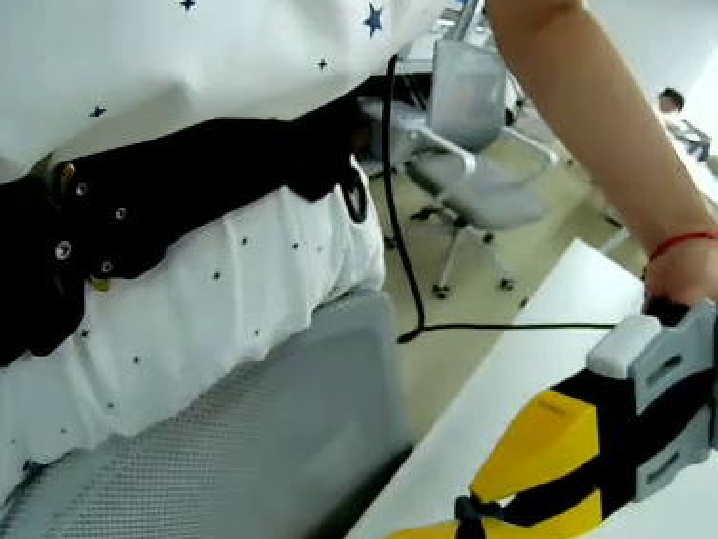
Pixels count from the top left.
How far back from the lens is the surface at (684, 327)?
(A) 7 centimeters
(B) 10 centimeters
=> B
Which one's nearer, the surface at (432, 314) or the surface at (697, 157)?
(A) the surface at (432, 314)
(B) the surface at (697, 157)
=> A
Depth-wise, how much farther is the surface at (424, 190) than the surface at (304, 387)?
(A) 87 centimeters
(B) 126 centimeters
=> B
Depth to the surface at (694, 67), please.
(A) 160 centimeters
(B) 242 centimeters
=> B
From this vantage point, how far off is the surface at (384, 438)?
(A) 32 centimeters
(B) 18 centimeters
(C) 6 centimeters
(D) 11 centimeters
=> A
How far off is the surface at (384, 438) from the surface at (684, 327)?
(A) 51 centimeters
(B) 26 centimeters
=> B
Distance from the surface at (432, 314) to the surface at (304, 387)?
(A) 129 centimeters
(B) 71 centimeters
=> A
